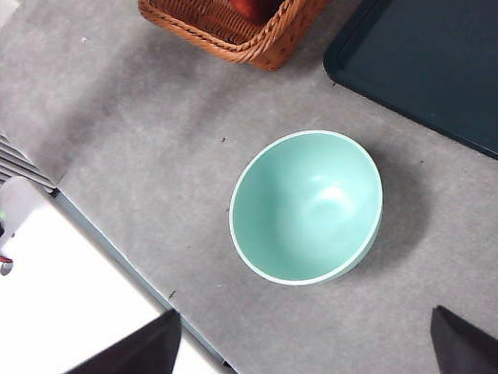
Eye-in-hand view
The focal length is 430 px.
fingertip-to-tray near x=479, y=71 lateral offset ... Right 0.142 m.
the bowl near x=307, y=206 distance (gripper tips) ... 0.247 m.
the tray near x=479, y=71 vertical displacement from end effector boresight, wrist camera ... Up 0.056 m.
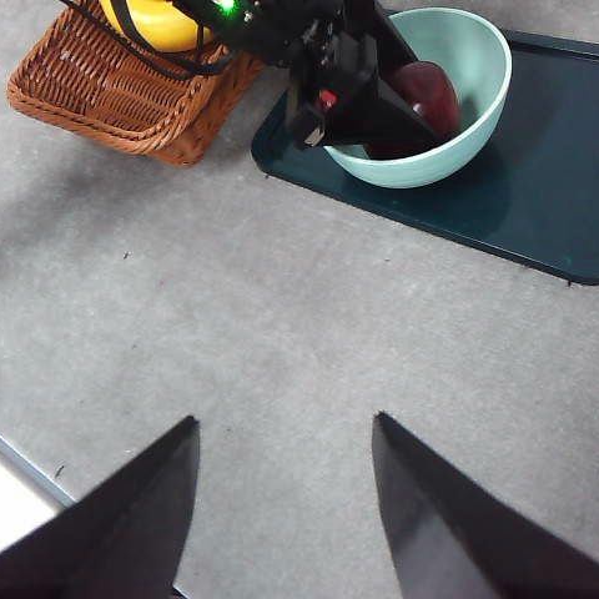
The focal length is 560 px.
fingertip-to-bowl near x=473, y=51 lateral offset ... Right 0.115 m.
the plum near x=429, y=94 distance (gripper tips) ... 0.259 m.
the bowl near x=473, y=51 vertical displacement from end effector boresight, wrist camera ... Up 0.087 m.
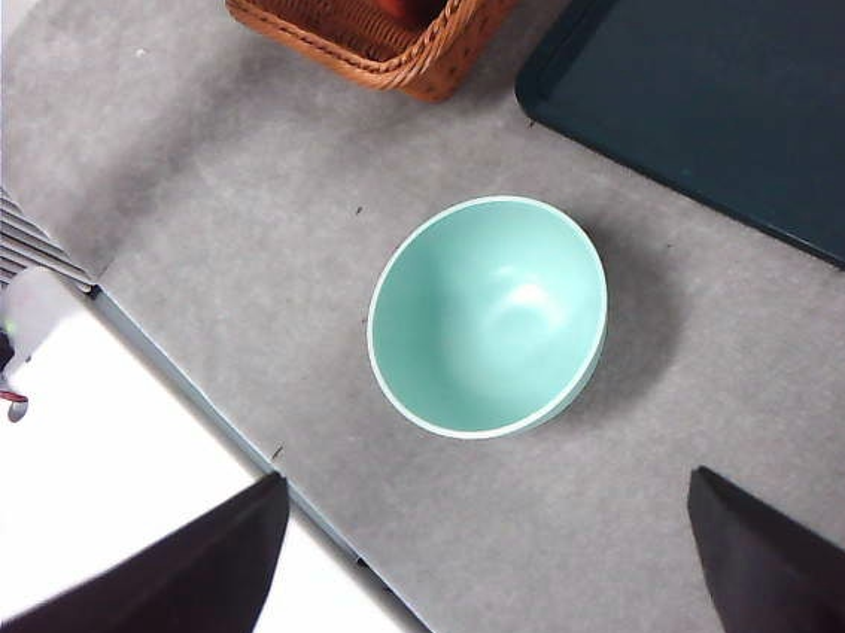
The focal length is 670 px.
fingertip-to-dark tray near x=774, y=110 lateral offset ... Right 0.148 m.
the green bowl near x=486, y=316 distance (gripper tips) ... 0.247 m.
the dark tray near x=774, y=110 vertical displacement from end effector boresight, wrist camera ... Up 0.052 m.
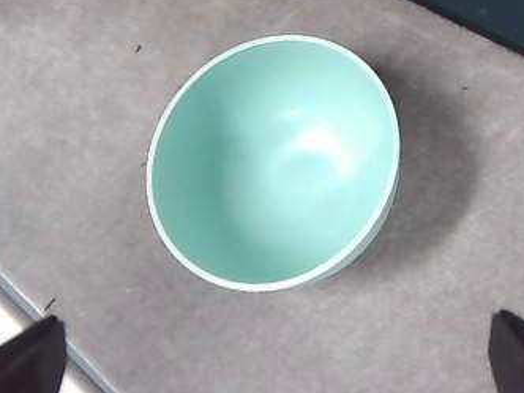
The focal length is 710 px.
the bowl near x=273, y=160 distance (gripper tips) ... 0.248 m.
